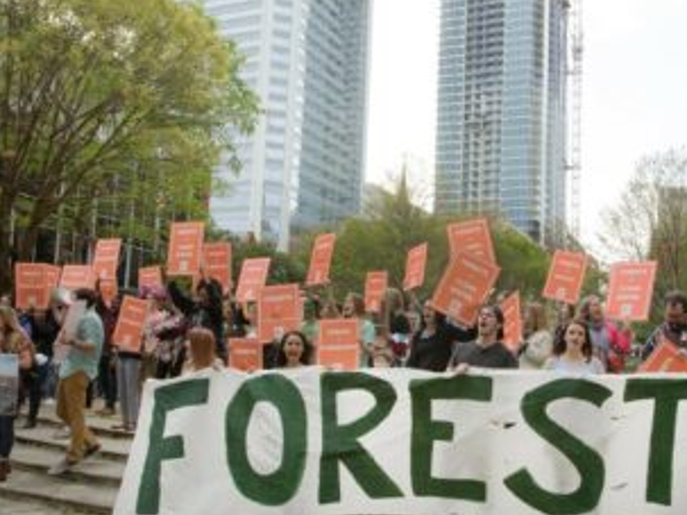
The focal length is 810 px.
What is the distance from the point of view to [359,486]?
251 inches

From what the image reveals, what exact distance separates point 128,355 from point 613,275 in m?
6.14

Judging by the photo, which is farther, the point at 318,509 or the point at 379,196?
the point at 379,196

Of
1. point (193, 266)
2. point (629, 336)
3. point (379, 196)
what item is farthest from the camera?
point (379, 196)

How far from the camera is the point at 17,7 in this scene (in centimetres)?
2185

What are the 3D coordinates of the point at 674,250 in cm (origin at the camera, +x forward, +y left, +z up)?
(3324, -1412, 28)

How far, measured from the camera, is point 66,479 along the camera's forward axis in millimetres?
8930

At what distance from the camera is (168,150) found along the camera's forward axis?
85.0ft

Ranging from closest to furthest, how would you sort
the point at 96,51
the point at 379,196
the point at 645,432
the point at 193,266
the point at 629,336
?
the point at 645,432 < the point at 629,336 < the point at 193,266 < the point at 96,51 < the point at 379,196

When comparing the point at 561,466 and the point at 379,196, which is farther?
the point at 379,196

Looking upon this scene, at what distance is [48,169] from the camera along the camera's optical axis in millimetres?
24034

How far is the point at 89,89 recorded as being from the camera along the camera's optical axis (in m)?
22.9

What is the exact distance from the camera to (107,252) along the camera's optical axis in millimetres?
13008

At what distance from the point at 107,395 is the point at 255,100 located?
1568cm

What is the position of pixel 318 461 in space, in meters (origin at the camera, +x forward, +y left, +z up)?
(6.51, 0.18, -1.64)

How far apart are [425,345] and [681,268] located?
30.0 meters

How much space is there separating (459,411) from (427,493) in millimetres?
678

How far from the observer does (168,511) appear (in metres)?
6.79

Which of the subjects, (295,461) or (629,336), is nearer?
(295,461)

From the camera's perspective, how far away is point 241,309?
14.2 m

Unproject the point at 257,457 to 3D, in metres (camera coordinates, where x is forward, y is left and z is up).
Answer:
(6.66, 0.68, -1.63)

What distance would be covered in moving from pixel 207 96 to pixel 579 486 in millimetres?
19699

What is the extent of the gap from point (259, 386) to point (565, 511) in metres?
2.66
